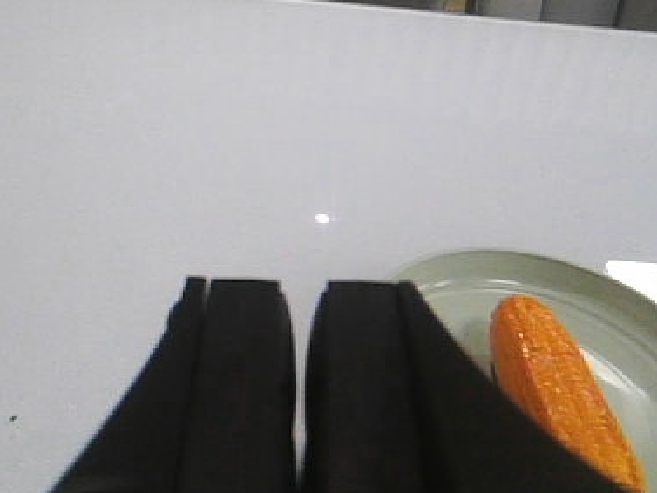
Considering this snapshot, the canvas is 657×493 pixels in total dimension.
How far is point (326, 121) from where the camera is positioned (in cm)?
67.2

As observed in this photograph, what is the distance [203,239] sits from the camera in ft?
1.752

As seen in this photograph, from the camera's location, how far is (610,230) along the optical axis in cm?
60.3

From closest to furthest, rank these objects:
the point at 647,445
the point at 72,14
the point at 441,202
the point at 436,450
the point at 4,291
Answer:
the point at 436,450 < the point at 647,445 < the point at 4,291 < the point at 441,202 < the point at 72,14

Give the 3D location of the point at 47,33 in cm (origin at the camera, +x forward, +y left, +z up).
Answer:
(72.6, 24.5, 18.5)

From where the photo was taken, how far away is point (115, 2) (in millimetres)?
798

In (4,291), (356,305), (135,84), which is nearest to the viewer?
(356,305)

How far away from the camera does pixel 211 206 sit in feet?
1.846

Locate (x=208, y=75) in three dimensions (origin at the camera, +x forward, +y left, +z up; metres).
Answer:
(0.706, 0.101, 0.143)

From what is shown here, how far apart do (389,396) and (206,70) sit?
2.140ft

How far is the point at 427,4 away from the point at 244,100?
46.8 centimetres

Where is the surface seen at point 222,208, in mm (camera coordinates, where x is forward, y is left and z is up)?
(563, 70, 25)

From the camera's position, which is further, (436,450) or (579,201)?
(579,201)

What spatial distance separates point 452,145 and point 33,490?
1.331ft

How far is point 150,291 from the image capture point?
0.491m

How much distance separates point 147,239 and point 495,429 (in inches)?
18.21

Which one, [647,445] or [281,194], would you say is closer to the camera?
[647,445]

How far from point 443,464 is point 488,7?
1075 millimetres

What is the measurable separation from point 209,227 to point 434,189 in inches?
6.68

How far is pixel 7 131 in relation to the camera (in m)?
0.600

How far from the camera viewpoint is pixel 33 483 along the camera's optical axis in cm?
38.7

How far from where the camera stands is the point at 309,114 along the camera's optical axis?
2.225ft
